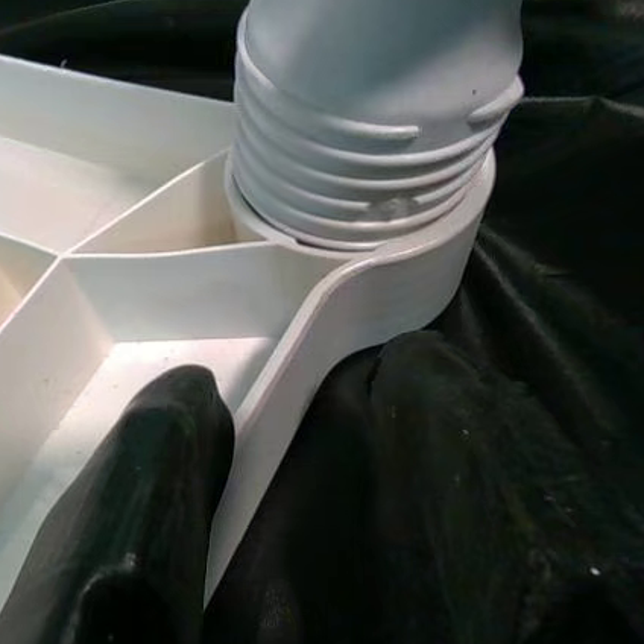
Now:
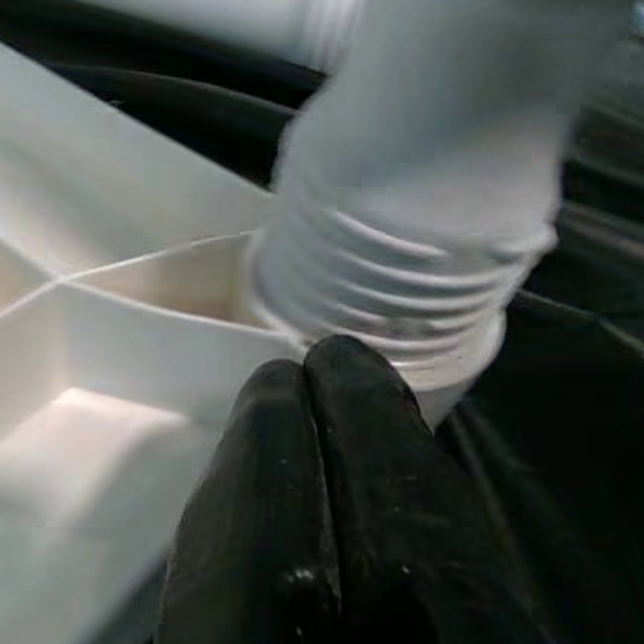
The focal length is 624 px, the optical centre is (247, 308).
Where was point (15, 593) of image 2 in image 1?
hidden
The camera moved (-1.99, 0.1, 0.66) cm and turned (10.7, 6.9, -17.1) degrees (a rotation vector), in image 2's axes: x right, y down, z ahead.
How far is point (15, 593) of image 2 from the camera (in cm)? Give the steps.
In image 1: hidden, so can't triangulate
Depth by eye ~ 12.1 cm
